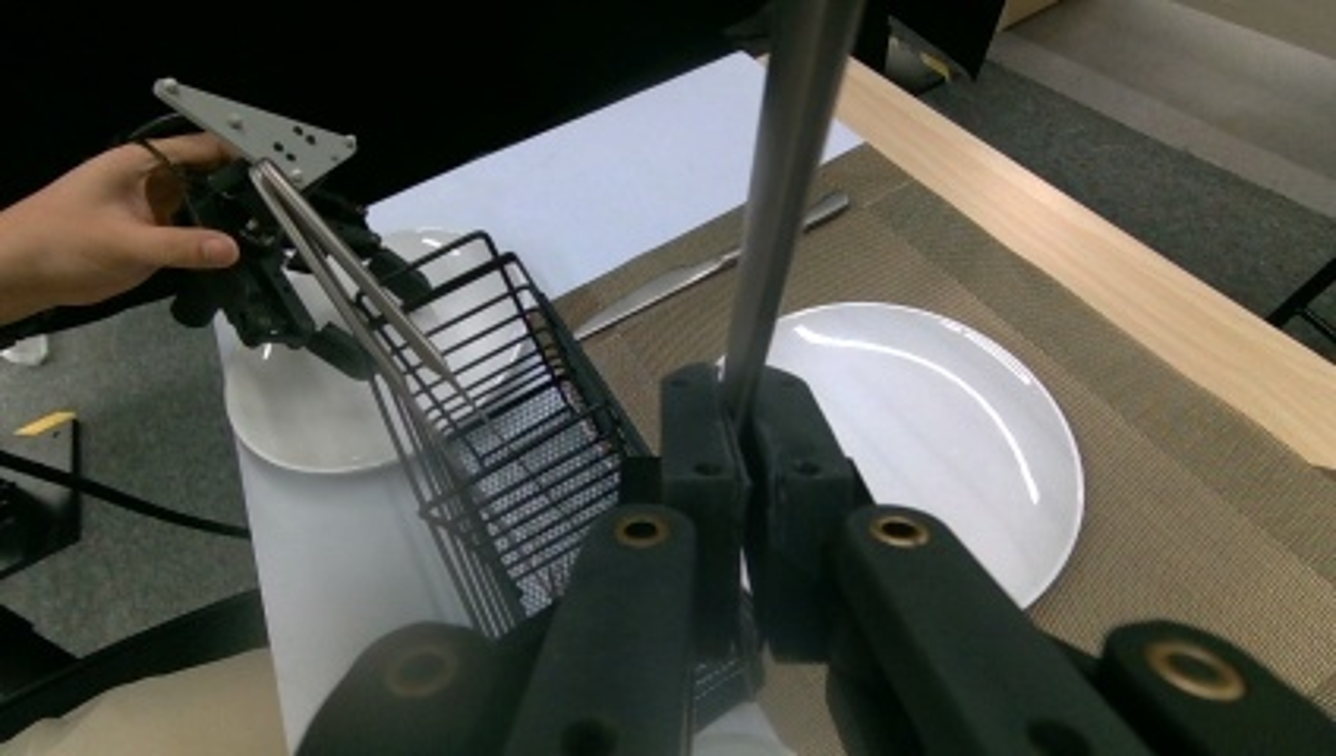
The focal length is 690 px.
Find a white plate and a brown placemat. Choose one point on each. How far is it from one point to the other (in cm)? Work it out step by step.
White plate: at (950, 423), depth ≈ 37.5 cm
Brown placemat: at (1205, 552), depth ≈ 32.6 cm
Offset across the image ≈ 11.9 cm
Depth offset = 37.5 − 32.6 = 4.9 cm
Total distance = √(offset across the image² + depth offset²) = √(11.9² + 4.9²) = 12.9 cm
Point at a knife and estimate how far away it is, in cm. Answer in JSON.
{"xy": [660, 288], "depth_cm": 46.7}
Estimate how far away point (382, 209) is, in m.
0.563
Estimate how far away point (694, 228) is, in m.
0.500
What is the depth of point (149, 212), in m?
0.360
